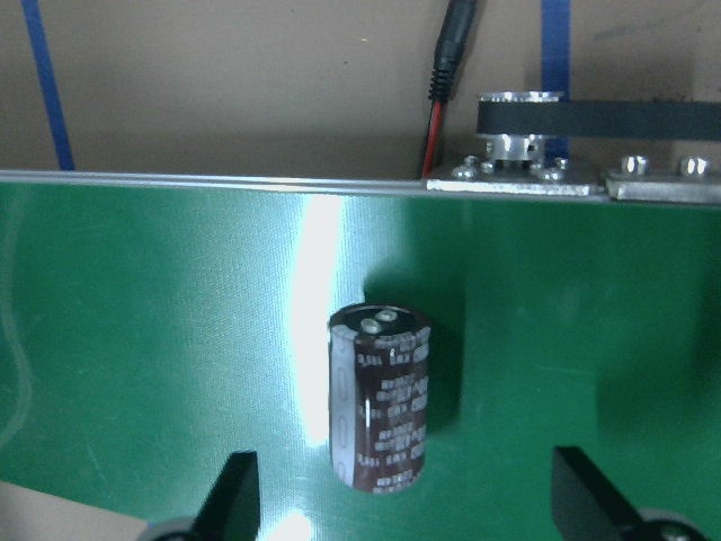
By my estimate, the surface at [237, 370] is 19.2 centimetres from the camera.
By my estimate, the surface at [490, 200] is 14.7 centimetres from the camera.
By my estimate, the surface at [144, 446] is 21.8 centimetres from the camera.
By my estimate, the surface at [503, 484] is 12.5 centimetres from the camera.
